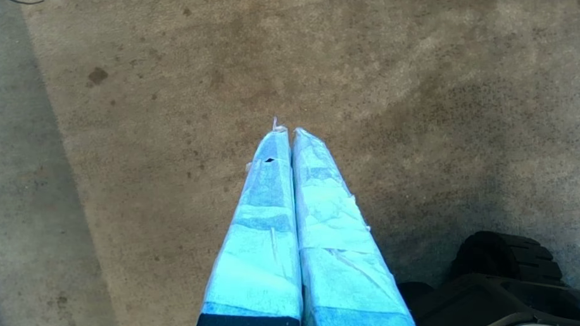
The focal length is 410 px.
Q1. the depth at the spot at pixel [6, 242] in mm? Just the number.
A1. 532

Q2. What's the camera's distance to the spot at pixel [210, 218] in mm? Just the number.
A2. 550

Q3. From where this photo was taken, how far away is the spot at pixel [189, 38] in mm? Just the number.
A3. 494

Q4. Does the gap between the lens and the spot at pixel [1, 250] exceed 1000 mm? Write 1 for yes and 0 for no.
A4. 0

